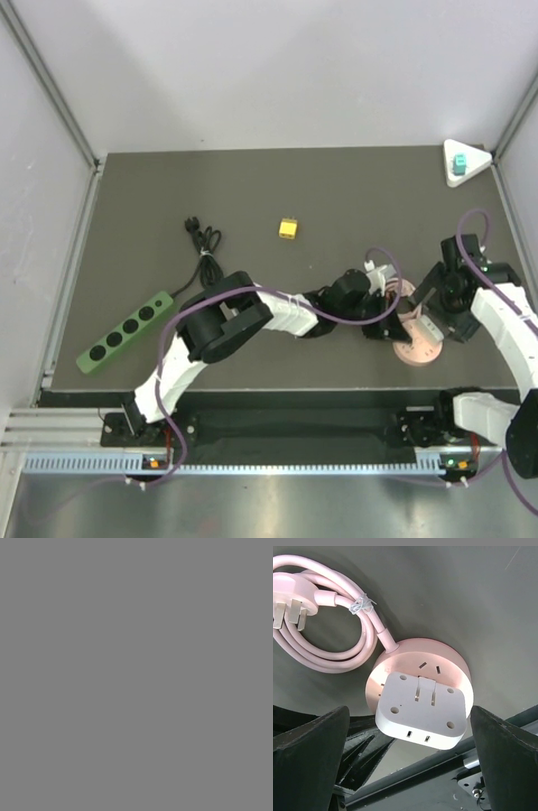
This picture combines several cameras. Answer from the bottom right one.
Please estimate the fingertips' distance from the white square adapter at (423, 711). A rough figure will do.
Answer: approx 1cm
